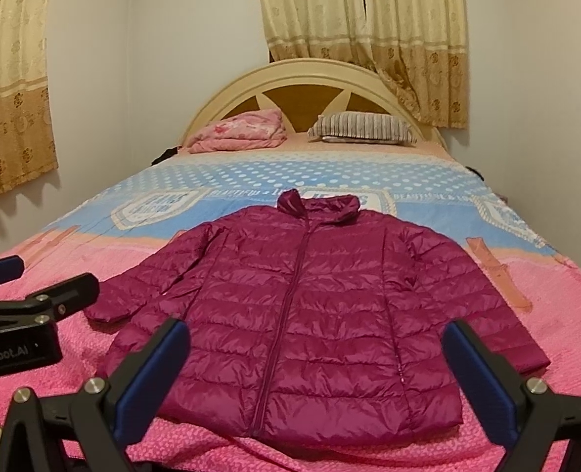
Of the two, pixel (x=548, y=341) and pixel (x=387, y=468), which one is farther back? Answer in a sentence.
Out of pixel (x=548, y=341) and pixel (x=387, y=468), the one further from the camera is pixel (x=548, y=341).

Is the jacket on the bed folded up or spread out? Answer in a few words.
Spread out flat

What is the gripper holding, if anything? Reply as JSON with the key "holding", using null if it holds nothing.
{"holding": null}

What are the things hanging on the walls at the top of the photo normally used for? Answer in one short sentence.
Curtains are used to cover windows for privacy and to block light.

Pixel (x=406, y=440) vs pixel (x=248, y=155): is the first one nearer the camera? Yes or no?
yes

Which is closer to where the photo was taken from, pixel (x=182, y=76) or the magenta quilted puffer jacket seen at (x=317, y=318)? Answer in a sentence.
Between the magenta quilted puffer jacket seen at (x=317, y=318) and pixel (x=182, y=76), the nearer to the camera turns out to be the magenta quilted puffer jacket seen at (x=317, y=318).

